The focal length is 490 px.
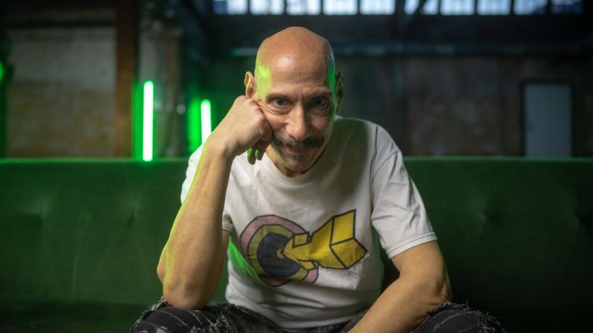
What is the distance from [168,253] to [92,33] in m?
11.2

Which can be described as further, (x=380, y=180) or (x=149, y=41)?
(x=149, y=41)

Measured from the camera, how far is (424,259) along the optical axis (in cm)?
109

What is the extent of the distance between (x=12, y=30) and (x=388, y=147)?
1211 cm

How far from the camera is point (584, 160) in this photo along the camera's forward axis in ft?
6.08

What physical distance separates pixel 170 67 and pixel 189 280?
8.98 meters

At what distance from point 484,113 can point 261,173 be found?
1078cm

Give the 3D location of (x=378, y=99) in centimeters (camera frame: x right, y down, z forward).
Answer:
(186, -153, 1105)

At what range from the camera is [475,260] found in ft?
5.68

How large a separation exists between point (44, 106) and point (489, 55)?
395 inches

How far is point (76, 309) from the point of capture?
5.35ft

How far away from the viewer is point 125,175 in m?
1.83

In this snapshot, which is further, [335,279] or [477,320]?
[335,279]

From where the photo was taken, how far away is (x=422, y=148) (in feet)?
36.3

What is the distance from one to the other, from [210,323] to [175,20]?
813 cm

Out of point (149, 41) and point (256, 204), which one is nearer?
point (256, 204)

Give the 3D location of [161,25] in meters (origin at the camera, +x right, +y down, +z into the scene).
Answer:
(-2.56, -2.67, 9.24)

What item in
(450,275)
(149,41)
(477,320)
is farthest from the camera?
(149,41)

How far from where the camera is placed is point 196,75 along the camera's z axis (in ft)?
33.7

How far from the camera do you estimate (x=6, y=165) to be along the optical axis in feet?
6.21

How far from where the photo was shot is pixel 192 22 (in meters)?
9.22

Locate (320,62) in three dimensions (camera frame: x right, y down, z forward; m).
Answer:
(0.06, -0.25, 1.16)

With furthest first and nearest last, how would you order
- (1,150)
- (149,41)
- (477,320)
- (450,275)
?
(149,41) → (1,150) → (450,275) → (477,320)
